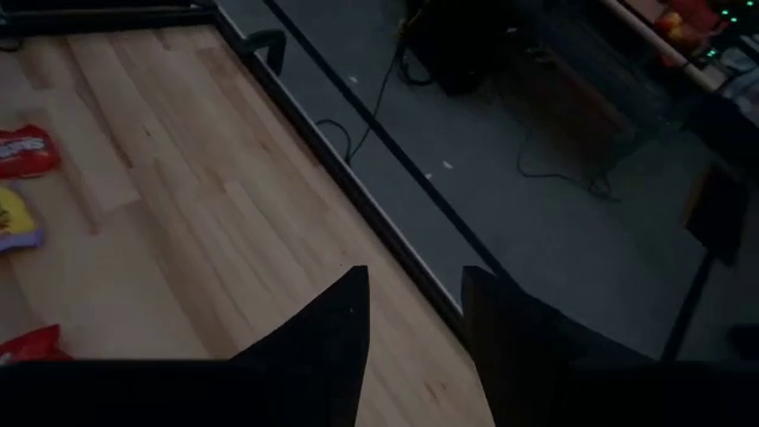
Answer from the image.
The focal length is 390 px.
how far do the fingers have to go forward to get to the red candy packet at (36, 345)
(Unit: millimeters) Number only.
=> 184
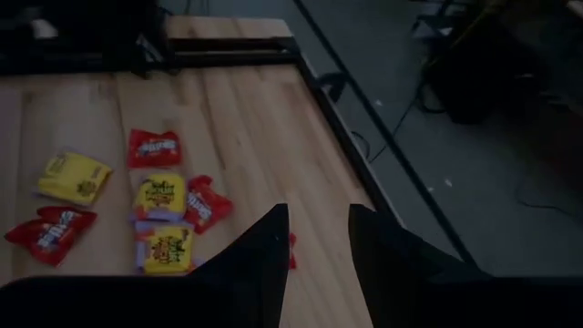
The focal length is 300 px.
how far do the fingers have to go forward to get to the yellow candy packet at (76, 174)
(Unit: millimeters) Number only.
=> 291
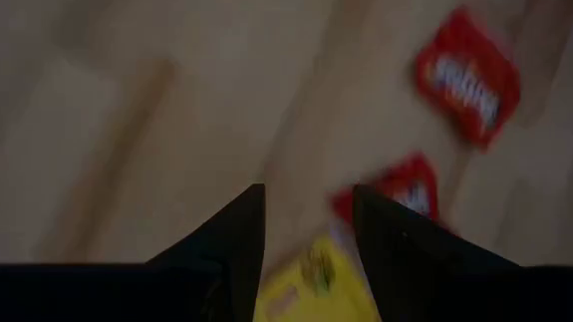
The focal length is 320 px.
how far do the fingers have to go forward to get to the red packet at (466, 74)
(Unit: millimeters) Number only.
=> 135
